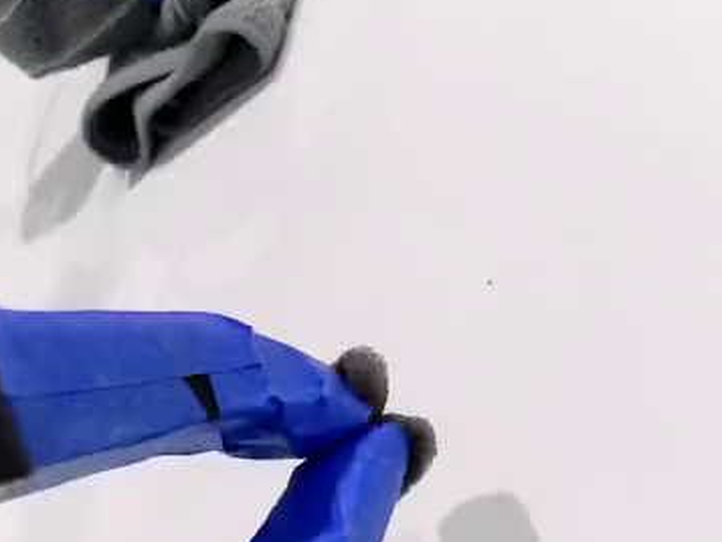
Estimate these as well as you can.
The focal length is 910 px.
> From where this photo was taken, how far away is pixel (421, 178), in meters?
about 0.194 m
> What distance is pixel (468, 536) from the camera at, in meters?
about 0.151 m
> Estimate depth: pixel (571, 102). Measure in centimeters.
about 17.0 cm
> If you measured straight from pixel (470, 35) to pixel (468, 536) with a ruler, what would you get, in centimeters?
about 10.7 cm
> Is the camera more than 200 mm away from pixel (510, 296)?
no
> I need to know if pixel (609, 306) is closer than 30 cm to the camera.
yes
